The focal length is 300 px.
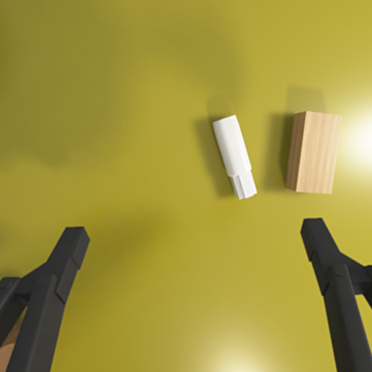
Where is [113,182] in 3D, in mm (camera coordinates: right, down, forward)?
(-42, -2, 175)

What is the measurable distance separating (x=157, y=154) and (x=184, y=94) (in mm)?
39

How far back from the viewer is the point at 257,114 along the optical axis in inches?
7.16

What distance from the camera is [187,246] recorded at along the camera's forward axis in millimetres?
187

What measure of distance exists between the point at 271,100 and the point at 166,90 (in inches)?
2.59

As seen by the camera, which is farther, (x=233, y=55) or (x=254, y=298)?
(x=254, y=298)

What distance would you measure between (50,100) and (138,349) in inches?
6.21

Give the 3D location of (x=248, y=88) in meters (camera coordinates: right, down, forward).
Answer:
(0.038, -0.060, 0.179)

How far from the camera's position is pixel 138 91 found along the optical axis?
0.171 metres

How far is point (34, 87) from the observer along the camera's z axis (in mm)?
164

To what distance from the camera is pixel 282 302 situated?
20.2 centimetres

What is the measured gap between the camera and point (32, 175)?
6.66 inches

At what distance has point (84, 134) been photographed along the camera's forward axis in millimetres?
170

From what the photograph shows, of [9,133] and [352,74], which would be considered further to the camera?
[352,74]

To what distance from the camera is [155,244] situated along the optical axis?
184 mm

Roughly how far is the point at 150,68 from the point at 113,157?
0.055 metres
